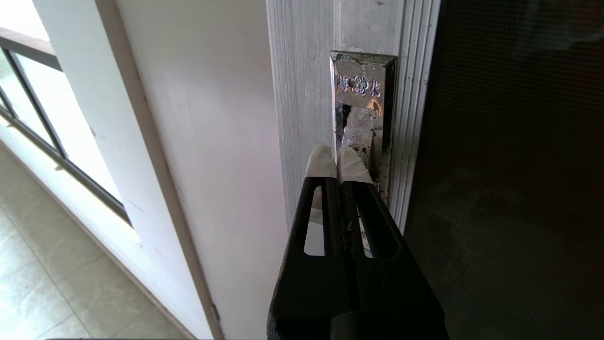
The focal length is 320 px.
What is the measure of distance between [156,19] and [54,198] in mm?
2689

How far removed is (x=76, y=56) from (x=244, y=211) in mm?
591

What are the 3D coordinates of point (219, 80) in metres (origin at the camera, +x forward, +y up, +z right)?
(0.514, 0.141, -0.130)

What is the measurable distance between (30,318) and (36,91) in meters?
1.21

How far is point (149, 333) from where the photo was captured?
1.58 metres

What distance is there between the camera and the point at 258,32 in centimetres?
41.1

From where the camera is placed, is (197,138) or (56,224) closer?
(197,138)

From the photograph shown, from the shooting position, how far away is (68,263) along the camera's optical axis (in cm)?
203.7

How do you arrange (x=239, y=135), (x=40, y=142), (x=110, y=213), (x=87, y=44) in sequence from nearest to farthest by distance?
(x=239, y=135) < (x=87, y=44) < (x=110, y=213) < (x=40, y=142)

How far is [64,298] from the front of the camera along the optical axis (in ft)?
5.97

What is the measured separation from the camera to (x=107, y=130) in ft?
3.01

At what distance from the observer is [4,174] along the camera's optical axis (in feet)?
9.68

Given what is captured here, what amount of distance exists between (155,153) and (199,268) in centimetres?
44.3

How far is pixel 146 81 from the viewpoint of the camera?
0.68 m

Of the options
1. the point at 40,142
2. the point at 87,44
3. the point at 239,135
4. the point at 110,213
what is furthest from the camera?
the point at 40,142

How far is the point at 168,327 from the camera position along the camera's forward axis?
161.3cm

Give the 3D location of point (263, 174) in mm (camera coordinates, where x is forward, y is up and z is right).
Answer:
(557, -8, -66)

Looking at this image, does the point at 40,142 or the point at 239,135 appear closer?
the point at 239,135

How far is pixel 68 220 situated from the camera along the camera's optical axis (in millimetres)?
2364

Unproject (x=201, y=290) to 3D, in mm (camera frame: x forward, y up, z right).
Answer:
(1118, -416, -344)

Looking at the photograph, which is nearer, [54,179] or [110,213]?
[110,213]

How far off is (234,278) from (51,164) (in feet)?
6.23

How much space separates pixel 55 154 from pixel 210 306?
1629mm
